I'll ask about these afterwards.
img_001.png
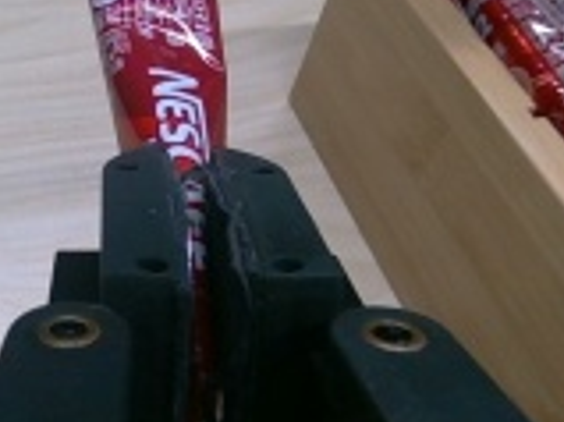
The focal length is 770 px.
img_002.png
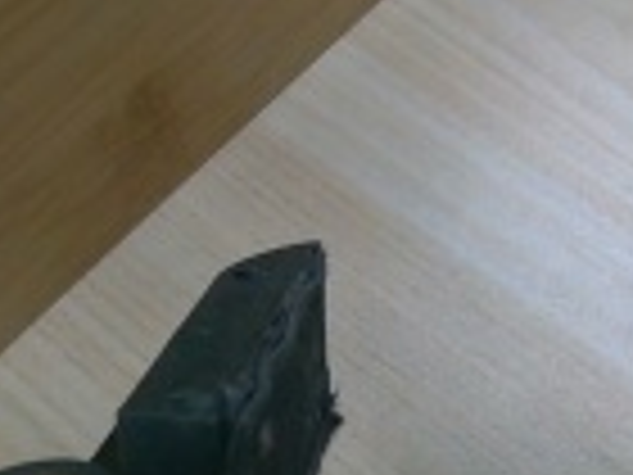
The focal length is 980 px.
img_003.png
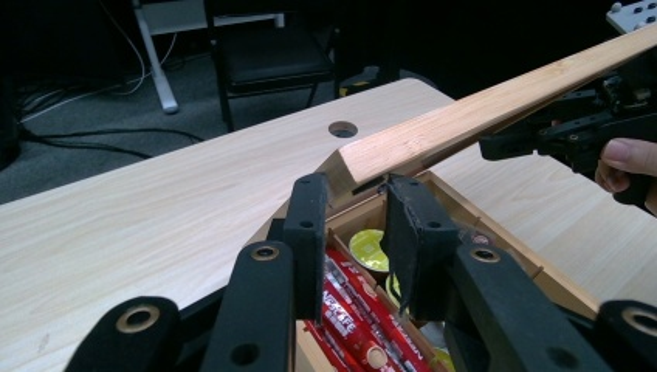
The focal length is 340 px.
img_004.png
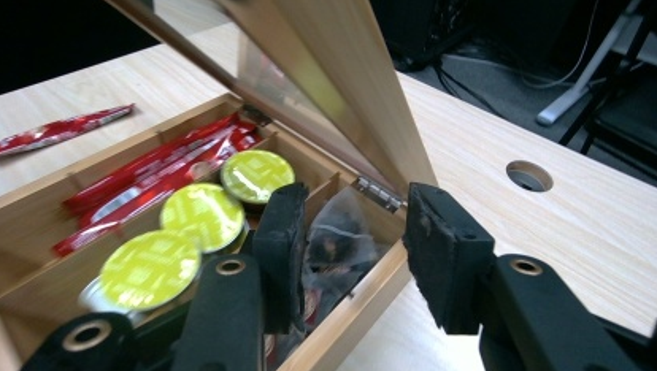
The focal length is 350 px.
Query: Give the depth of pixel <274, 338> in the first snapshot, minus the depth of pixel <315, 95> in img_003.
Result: -173.4 cm.
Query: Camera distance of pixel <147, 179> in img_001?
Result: 9.3 cm.
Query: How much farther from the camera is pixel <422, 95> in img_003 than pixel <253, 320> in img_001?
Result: 59.4 cm.
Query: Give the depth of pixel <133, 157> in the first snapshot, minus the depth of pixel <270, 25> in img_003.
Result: -197.2 cm.
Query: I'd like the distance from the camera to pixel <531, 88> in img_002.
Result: 15.4 cm.
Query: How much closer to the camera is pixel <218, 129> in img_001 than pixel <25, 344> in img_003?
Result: 19.5 cm.
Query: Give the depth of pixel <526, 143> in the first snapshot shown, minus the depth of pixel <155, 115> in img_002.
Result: 5.6 cm.
